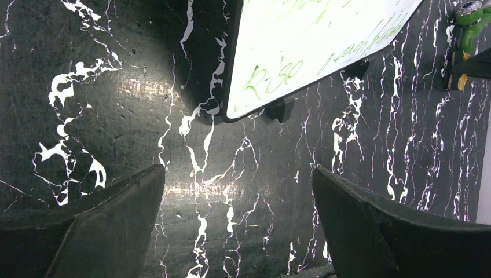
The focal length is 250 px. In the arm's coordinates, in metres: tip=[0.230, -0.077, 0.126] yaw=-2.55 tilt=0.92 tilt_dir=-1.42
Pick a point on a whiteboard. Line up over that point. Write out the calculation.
Whiteboard: at (300, 37)
Where the gripper would land: (181, 151)
Offset right in the picture ≈ 0.078 m
Offset up in the picture ≈ 0.100 m
Picture right, in the arm's axes = (cos(yaw), sin(yaw)) = (cos(-2.55), sin(-2.55)) = (-0.830, -0.558)
Picture up, in the arm's axes = (-sin(yaw), cos(yaw)) = (0.558, -0.830)
Move = offset right · picture right + offset up · picture up = 0.078 · (-0.830, -0.558) + 0.100 · (0.558, -0.830) = (-0.009, -0.127) m
New position = tip + move = (0.230, -0.077) + (-0.009, -0.127) = (0.221, -0.204) m
Distance to move = √((-0.009)² + (-0.127)²) = 0.127 m
Lined up before the move (within 0.02 m)? 0.127 ≥ 0.02, so no
